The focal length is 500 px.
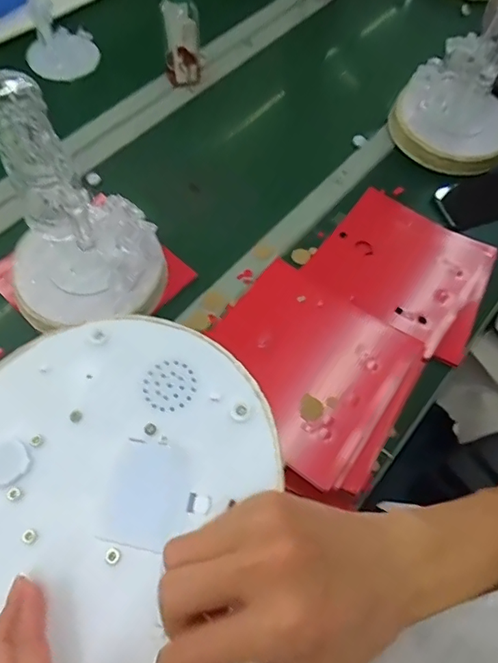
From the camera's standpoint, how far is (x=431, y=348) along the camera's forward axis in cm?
69.4

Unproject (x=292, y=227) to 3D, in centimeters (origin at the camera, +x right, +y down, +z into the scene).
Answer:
(6.8, -16.4, 78.2)

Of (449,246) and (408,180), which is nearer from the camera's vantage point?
(449,246)

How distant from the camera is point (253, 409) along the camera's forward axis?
301mm

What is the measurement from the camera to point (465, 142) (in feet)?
2.786

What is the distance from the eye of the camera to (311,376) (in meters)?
0.648

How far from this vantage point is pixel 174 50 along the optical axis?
0.876 meters

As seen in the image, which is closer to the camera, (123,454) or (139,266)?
(123,454)

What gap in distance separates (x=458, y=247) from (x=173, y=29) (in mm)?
609

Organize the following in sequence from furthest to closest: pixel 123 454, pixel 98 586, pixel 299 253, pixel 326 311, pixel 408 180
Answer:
1. pixel 408 180
2. pixel 299 253
3. pixel 326 311
4. pixel 123 454
5. pixel 98 586

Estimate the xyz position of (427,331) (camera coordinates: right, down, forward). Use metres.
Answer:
(0.254, -0.001, 0.719)

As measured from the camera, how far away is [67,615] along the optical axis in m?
0.257

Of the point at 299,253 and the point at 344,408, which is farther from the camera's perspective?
the point at 299,253

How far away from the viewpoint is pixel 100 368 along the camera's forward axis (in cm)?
32.4

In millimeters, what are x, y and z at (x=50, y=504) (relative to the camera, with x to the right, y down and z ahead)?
(-113, 99, 288)

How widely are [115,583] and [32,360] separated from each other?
0.149 m

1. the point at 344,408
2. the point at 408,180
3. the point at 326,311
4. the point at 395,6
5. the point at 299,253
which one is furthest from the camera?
the point at 395,6

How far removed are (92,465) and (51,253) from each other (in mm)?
455

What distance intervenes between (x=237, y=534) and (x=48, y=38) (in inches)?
39.50

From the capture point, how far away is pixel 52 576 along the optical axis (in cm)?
26.9

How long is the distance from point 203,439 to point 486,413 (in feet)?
2.210

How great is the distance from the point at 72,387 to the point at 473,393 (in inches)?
28.49

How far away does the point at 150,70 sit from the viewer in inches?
47.34
